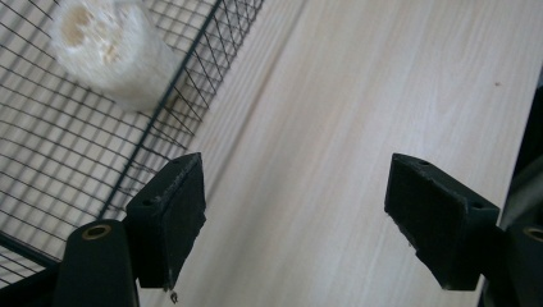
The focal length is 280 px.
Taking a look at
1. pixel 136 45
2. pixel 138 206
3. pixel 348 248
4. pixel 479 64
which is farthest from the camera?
pixel 479 64

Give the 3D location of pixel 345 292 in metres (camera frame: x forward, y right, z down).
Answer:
(0.211, 0.056, 0.106)

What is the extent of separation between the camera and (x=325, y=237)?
0.218 meters

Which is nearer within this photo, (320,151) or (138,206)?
(138,206)

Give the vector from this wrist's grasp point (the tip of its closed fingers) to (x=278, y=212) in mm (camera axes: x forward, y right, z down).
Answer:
(108, -4, 40)

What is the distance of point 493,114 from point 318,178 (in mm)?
161

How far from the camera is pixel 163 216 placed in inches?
2.62

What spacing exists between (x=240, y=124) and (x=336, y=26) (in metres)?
0.126

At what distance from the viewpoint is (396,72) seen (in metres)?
0.243

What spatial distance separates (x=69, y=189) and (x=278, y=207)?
0.171 meters

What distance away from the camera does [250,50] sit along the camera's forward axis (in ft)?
0.809

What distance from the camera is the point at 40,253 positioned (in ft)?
0.707

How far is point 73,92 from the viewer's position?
24.1cm

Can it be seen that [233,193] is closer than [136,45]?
No

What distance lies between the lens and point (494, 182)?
0.738ft

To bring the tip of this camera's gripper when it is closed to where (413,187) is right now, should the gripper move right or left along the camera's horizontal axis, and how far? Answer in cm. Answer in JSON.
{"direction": "right", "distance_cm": 3.4}

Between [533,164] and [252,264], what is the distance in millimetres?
363

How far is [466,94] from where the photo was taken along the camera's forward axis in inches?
9.42

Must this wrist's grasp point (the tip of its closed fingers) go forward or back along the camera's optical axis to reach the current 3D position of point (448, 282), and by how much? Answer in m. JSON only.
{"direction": "back", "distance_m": 0.042}

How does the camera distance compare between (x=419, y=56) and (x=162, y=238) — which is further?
(x=419, y=56)

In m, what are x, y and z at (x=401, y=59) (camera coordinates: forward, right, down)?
(0.245, 0.115, -0.084)

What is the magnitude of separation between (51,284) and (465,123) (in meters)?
0.280

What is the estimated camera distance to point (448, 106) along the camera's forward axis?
0.778 feet

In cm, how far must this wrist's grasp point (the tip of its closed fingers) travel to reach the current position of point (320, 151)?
12.1

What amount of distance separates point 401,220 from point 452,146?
0.586 feet

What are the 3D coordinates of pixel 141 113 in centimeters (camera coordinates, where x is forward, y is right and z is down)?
(23.7, -11.1, -3.5)

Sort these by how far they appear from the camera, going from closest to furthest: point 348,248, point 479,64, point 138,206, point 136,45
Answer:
point 138,206, point 136,45, point 348,248, point 479,64
